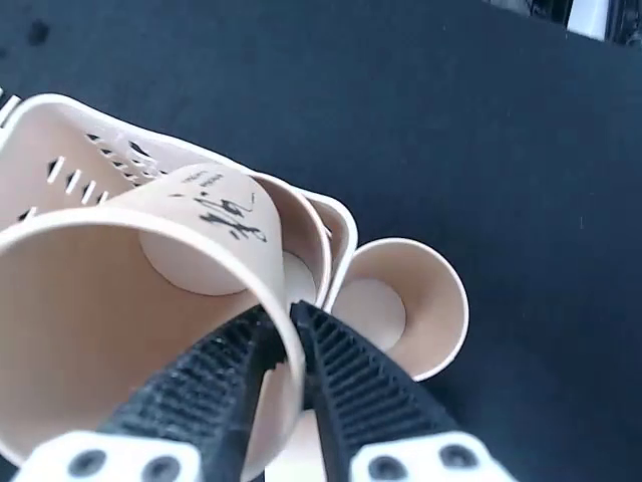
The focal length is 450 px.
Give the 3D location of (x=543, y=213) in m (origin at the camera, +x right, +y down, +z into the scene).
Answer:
(0.171, -0.016, 0.342)

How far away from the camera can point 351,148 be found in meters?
0.344

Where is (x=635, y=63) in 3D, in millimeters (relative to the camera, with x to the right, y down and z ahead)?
(259, -138, 367)

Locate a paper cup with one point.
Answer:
[120,300]

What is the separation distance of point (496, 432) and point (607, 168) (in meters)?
0.215

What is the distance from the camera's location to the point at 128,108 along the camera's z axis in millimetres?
341

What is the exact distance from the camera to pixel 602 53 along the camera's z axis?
0.367 meters

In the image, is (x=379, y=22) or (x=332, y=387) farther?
(x=379, y=22)

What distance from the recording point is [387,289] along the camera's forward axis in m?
0.331

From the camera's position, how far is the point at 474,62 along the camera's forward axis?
36.1 centimetres

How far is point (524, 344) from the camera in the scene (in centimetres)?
32.6

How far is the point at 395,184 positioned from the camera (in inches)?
13.41

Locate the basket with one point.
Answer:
[50, 152]

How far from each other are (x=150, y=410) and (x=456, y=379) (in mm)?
277

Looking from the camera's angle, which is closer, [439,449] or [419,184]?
[439,449]

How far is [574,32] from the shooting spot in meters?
0.371

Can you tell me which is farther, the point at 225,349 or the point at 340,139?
the point at 340,139

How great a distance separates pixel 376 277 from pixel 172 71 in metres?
0.219

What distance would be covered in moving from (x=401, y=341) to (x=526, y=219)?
5.16 inches
